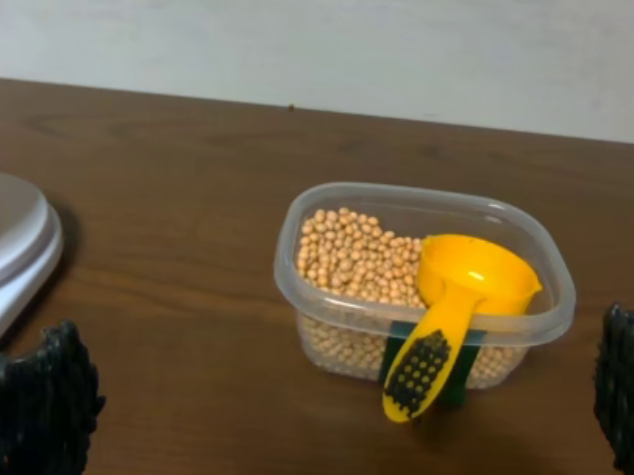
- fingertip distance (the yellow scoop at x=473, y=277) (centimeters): 20.5
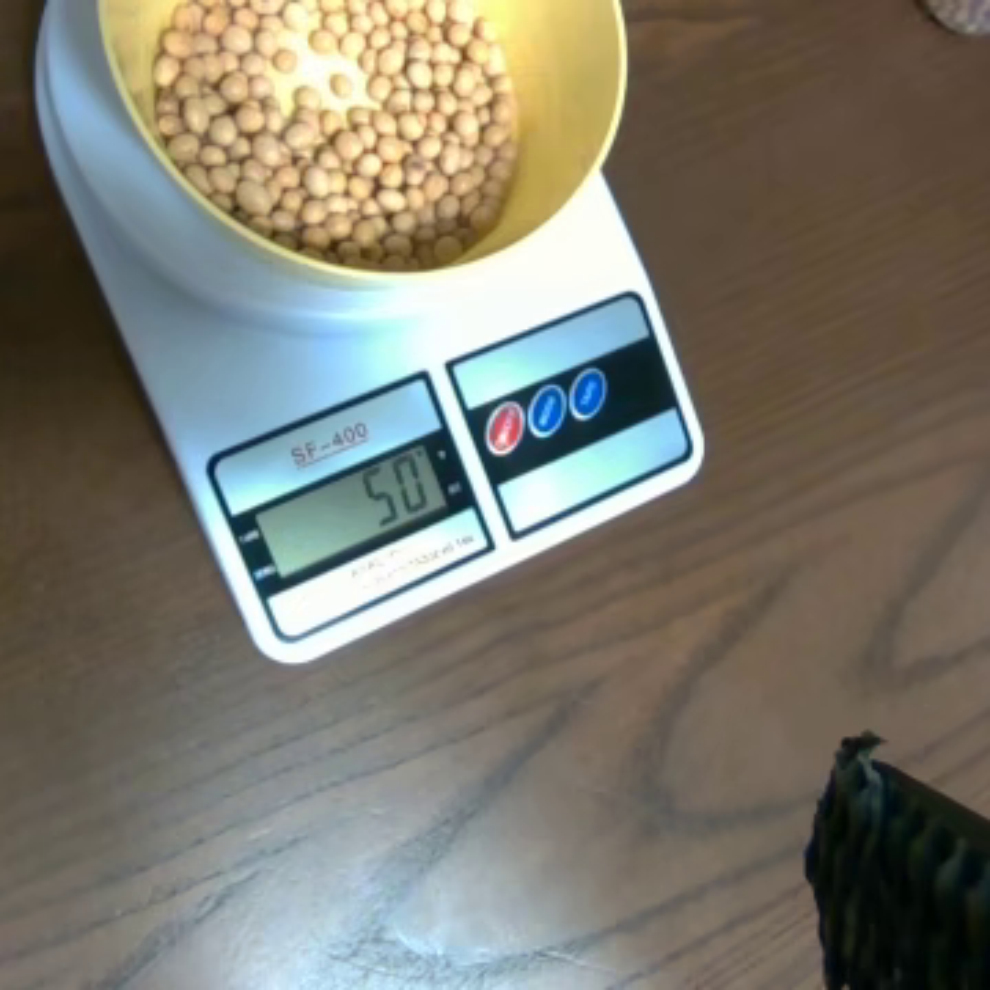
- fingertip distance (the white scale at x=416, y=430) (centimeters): 16.6
